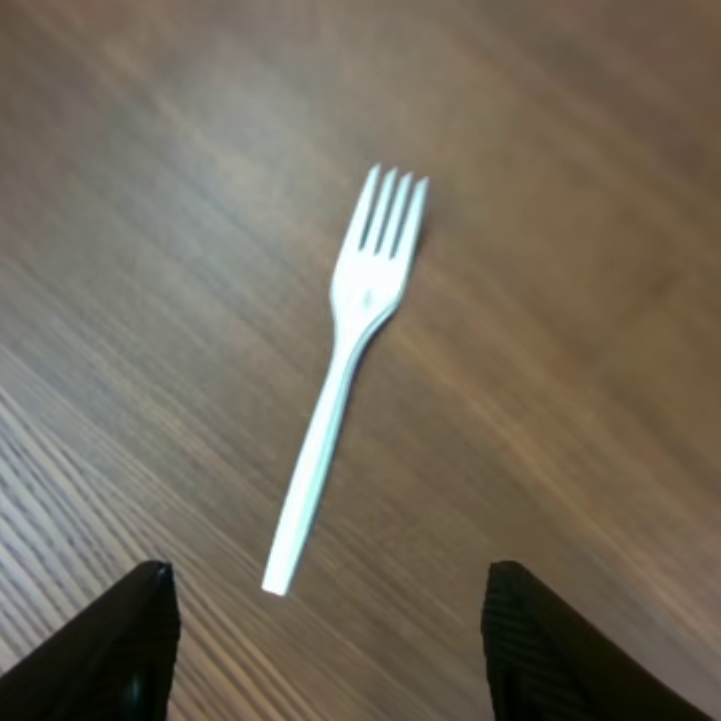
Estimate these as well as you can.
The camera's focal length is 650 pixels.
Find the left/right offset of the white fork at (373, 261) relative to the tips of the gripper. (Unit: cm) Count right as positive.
1.5
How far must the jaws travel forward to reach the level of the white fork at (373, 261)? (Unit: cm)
17.7
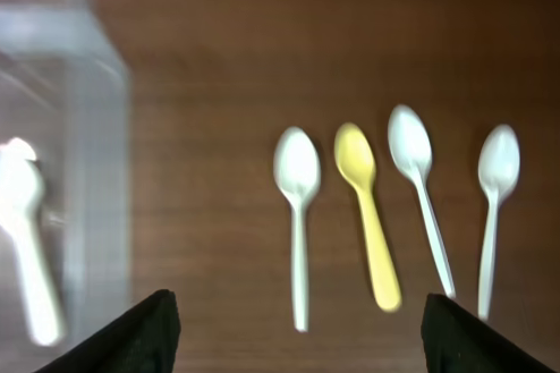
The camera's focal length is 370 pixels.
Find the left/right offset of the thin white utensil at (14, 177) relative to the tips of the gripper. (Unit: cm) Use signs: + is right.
-23.3
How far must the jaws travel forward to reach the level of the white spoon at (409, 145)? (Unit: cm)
23.6
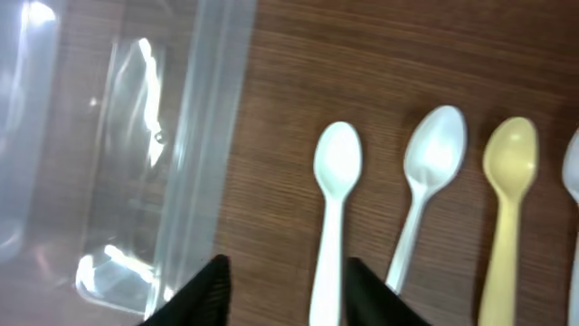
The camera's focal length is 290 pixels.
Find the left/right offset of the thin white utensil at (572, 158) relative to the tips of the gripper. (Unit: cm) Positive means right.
19.0
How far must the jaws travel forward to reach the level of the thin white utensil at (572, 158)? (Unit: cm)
10.8
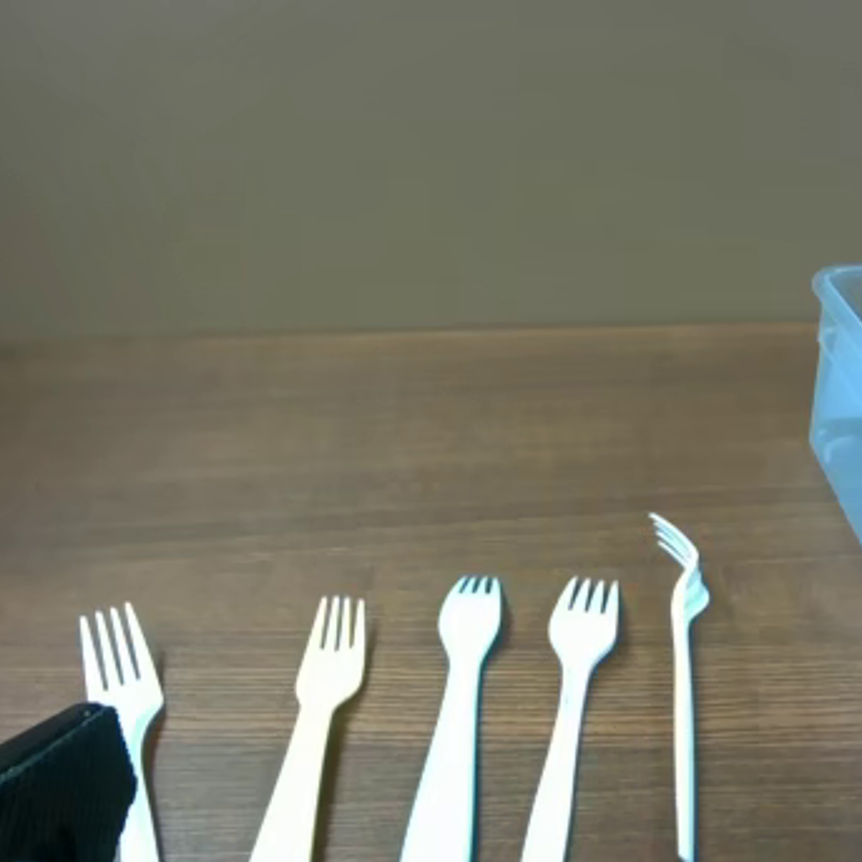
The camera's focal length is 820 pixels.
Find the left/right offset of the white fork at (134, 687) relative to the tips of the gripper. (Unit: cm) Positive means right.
-15.4
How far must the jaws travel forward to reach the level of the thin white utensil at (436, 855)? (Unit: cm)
10.6
